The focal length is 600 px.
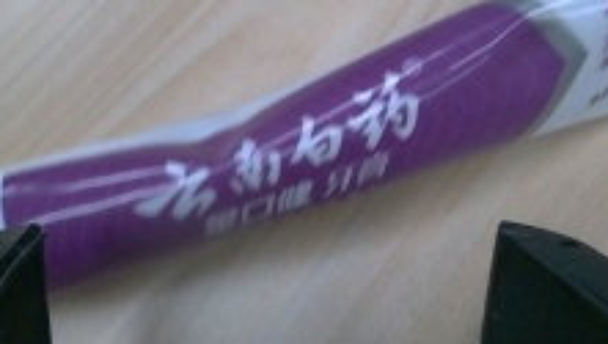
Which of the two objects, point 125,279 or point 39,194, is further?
point 125,279

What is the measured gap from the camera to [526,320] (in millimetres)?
90

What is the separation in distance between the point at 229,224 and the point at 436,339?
0.052 metres

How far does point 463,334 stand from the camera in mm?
135

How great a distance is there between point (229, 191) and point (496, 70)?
6.1 centimetres

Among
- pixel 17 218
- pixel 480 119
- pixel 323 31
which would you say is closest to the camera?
pixel 17 218

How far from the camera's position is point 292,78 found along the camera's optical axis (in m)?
0.155

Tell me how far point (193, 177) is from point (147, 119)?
39mm

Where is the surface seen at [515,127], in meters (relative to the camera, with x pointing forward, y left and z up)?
(0.139, -0.045, 0.009)

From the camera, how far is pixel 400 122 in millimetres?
128

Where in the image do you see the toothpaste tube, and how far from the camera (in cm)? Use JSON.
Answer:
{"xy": [315, 144], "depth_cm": 12.4}

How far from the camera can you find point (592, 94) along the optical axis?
14.5cm

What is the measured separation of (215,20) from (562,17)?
0.266 ft

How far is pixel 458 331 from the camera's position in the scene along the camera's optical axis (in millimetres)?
135

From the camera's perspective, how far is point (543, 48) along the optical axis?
5.37 inches

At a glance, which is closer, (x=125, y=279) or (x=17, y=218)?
(x=17, y=218)

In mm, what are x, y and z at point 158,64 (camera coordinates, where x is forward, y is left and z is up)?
(157, 39, 28)

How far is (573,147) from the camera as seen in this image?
0.494 feet
